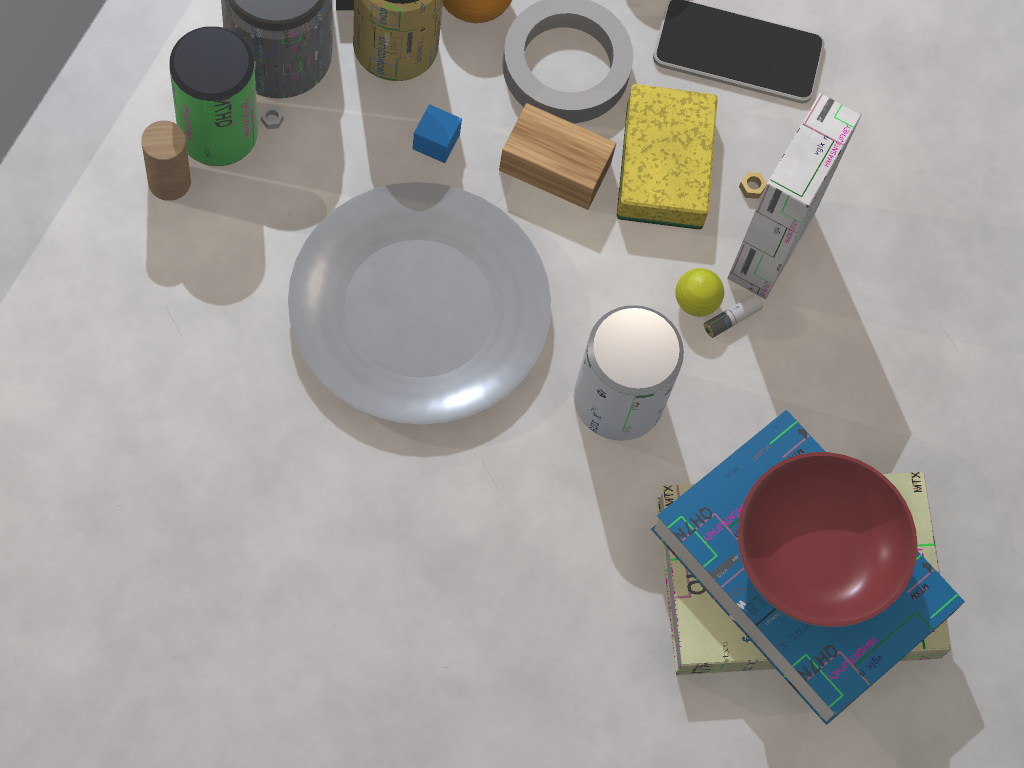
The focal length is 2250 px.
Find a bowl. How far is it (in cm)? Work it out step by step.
Pixel: (827, 539)
Edge pixels: (738, 539), (916, 539)
Size in pixels = 916 - 738 = 178 px
Actual size ≈ 13.3 cm
Distance from the camera = focal length × actual size / size in pixels = 2250 × 13.3 / 178 = 168.1 cm
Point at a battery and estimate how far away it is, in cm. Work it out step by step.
Pixel: (733, 315)
Edge pixels: (706, 331), (759, 300)
Size in pixels = √((759 - 706)² + (331 - 300)²) = 61 px
Actual size ≈ 5.3 cm
Distance from the camera = focal length × actual size / size in pixels = 2250 × 5.3 / 61 = 195.5 cm
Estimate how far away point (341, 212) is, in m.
1.838
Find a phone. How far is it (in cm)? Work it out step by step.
Pixel: (739, 50)
Edge pixels: (660, 30), (818, 71)
Size in pixels = √((818 - 660)² + (71 - 30)²) = 163 px
Actual size ≈ 14.0 cm
Distance from the camera = focal length × actual size / size in pixels = 2250 × 14.0 / 163 = 193.3 cm
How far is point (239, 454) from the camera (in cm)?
177.6
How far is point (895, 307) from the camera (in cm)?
186.7
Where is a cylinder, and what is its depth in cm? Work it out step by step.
Pixel: (166, 160)
Edge pixels: (145, 163), (187, 157)
Size in pixels = √((187 - 145)² + (163 - 157)²) = 42 px
Actual size ≈ 3.3 cm
Distance from the camera = focal length × actual size / size in pixels = 2250 × 3.3 / 42 = 176.8 cm
